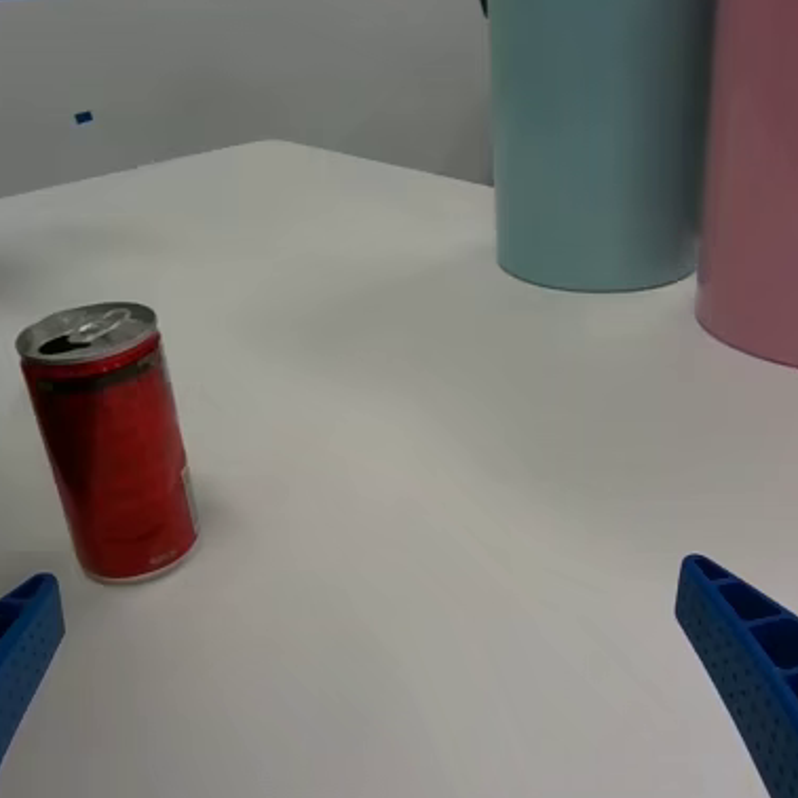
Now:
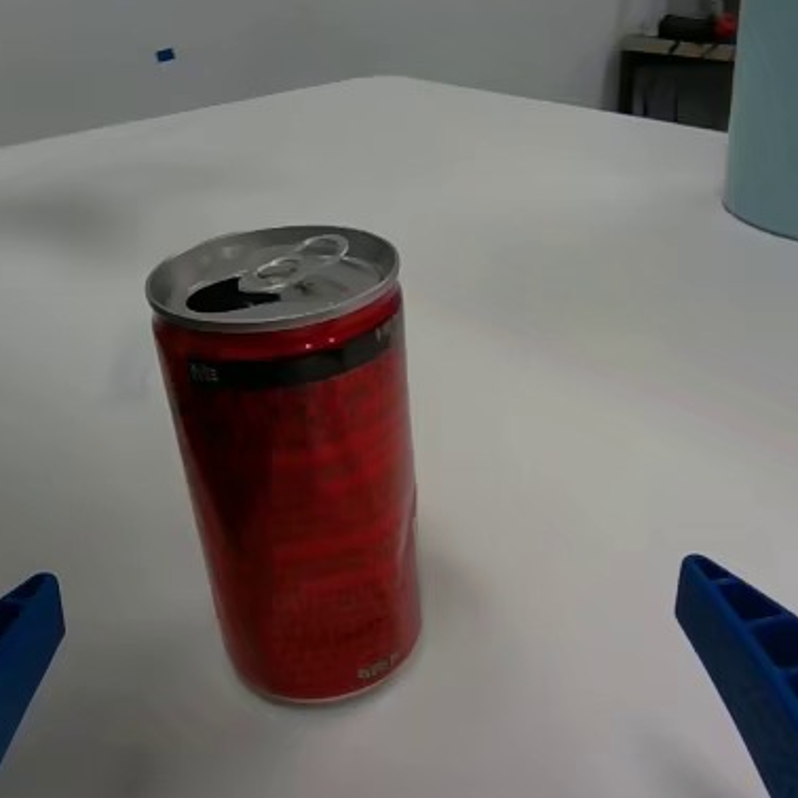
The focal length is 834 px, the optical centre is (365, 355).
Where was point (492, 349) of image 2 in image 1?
[292, 371]
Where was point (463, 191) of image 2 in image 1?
[306, 246]
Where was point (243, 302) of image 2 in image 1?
[70, 348]
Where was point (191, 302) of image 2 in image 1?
[41, 349]
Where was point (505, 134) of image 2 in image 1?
[354, 194]
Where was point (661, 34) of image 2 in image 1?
hidden
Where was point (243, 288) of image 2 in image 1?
[71, 340]
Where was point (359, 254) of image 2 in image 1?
[136, 317]
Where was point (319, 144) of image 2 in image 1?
[201, 203]
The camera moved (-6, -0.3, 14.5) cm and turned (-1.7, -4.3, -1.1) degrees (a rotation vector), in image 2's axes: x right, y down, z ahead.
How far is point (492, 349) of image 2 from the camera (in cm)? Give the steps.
Match in image 1: (292, 371)
Lens distortion: small
Corrected for the turn = (292, 371) rotated by (1.7, 4.3, 1.1) degrees = (355, 345)
Shift in x = 355 - 492 = -137 px
Pixels from centre = 355 - 365 = -10 px
Depth = (focal length * move right - pixels from centre * move ahead) / shift = (834 * (-6) - (-10) * 14.5) / (-137) = (-5004 - (-145)) / (-137) = -4859 / (-137) = 35.5 cm
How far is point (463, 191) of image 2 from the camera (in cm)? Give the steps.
Match in image 1: (306, 246)
Lens distortion: small
Corrected for the turn = (306, 246) rotated by (1.7, 4.3, 1.1) degrees = (371, 220)
Shift in x = 371 - 463 = -92 px
Pixels from centre = 371 - 365 = 6 px
Depth = (focal length * move right - pixels from centre * move ahead) / shift = (834 * (-6) - 6 * 14.5) / (-92) = (-5004 - 87) / (-92) = -5091 / (-92) = 55.3 cm
